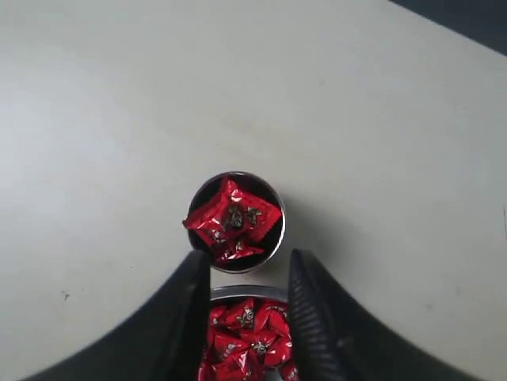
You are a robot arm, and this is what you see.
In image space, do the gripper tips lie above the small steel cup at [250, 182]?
no
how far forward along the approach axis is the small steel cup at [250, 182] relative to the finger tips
14 centimeters
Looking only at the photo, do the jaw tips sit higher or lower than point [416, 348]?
higher
